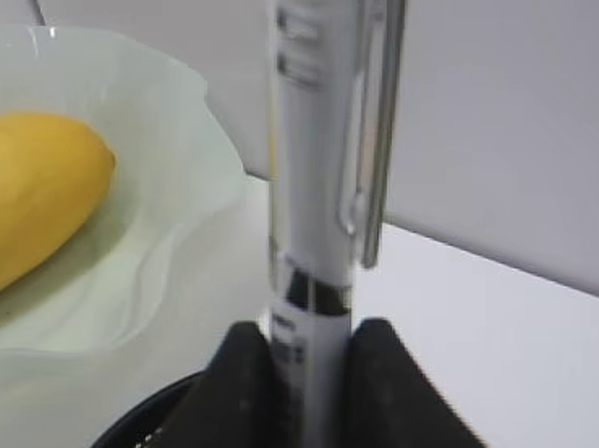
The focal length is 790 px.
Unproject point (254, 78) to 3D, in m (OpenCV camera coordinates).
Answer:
(-0.018, -0.058, 0.317)

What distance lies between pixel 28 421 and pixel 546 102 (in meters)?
0.194

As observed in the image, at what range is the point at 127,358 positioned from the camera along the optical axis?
0.271 metres

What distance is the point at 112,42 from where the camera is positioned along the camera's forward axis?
1.132 ft

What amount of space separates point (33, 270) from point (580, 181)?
21.0cm

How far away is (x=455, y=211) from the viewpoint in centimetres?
30.3

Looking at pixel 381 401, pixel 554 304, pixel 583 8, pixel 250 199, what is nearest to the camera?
pixel 381 401

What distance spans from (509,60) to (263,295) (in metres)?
0.125

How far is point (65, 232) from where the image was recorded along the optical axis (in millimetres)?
309

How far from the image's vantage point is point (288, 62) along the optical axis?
3.56 inches

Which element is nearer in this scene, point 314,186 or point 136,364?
point 314,186

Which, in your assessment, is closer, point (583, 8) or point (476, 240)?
point (583, 8)

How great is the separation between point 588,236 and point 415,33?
0.307 feet

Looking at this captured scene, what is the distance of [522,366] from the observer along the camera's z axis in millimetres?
267

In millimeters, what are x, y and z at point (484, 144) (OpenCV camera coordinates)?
(65, -28, 275)

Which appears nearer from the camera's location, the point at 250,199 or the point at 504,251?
the point at 504,251

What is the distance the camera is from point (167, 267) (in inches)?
9.85

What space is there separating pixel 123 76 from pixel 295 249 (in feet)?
0.858

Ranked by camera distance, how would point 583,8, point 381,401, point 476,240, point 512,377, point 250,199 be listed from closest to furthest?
1. point 381,401
2. point 583,8
3. point 512,377
4. point 476,240
5. point 250,199

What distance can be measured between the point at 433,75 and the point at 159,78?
0.407ft

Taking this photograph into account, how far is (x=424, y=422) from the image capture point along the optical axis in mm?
89

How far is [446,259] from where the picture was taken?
0.308 m

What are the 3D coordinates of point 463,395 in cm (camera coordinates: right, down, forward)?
(5.4, 5.6, 25.9)
